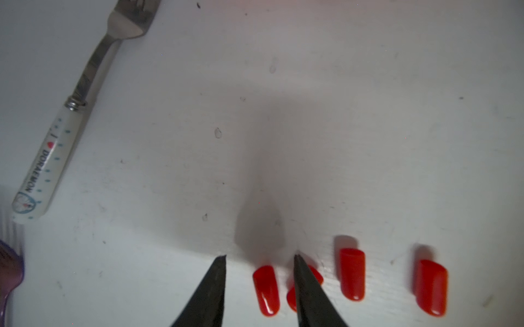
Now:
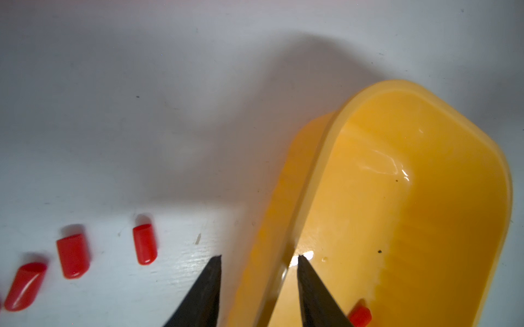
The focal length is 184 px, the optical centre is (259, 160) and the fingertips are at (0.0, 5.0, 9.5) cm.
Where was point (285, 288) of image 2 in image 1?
out of view
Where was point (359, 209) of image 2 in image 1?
out of view
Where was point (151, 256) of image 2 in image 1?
[441, 308]
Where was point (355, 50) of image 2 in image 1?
out of view
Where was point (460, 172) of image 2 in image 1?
out of view
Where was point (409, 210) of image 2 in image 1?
out of view
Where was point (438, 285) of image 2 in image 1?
out of view
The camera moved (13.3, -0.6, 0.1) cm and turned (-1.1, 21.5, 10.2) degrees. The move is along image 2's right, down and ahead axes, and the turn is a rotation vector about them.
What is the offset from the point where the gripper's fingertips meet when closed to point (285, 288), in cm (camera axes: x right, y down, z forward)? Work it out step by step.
Same point in image 1: out of view, so can't triangulate
Depth ≈ 15.5 cm
Right of the camera ≈ 2.2 cm
Down from the camera ≈ 10.1 cm
From the fingertips = (right, down, depth) - fingertips = (2.2, 10.1, 15.5) - (0.0, 5.0, 9.5) = (2.2, 5.1, 6.0) cm
Between the fingers? no
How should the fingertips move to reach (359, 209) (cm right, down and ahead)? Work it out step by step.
Same point in image 1: out of view, so can't triangulate
Depth ≈ 16.7 cm
Right of the camera ≈ 9.1 cm
Down from the camera ≈ 4.2 cm
From the fingertips = (right, down, depth) - fingertips = (9.1, 4.2, 16.7) - (0.0, 5.0, 9.5) = (9.1, -0.8, 7.2) cm
Between the fingers? no
